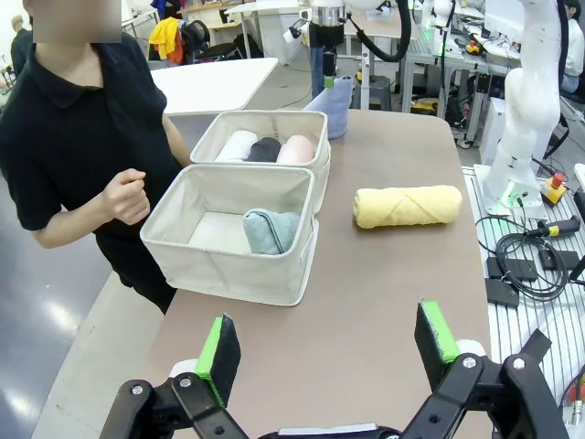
Q1. Quick check: how far is the point at <82, 319> from the point at <235, 273>? I need it in cm.
A1. 157.6

Q2. Quick check: how far is the point at <165, 16> from the point at <82, 171>? I need it in cm.
A2. 424.0

Q3. Quick check: how far is the point at <528, 231> from the point at <202, 238>? I need it in cm.
A3. 87.5

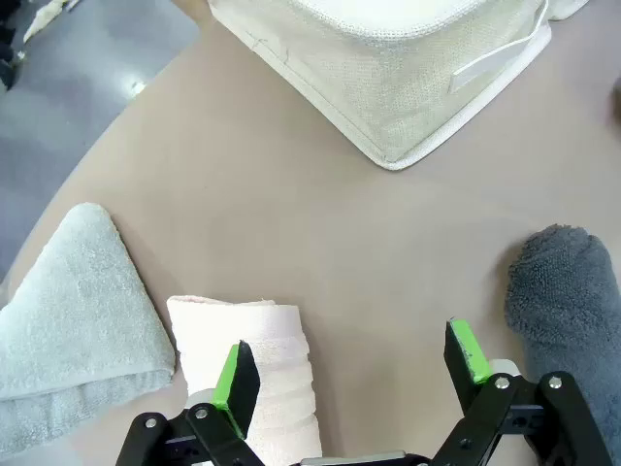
Q4. Quick check: how far is the point at <60, 142> from the point at <468, 122>? I need it in cm.
A4. 209.2

Q5. Quick check: how far is the point at <346, 438> from the point at <132, 297>? I need it in cm.
A5. 19.5

Q6. Quick check: how far is the point at <129, 216> from the point at <127, 422>? I need it in cm.
A6. 20.1

